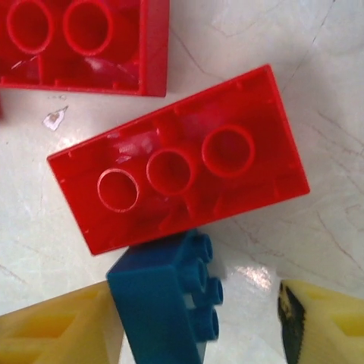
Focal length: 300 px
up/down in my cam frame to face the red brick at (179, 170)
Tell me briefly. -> Up.
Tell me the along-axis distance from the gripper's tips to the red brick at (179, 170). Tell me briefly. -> Close to 0.008 metres.
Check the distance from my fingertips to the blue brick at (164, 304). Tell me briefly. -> The fingertips are 0.019 metres from the blue brick at (164, 304).
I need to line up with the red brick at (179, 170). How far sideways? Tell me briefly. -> Close to 0.007 metres left.
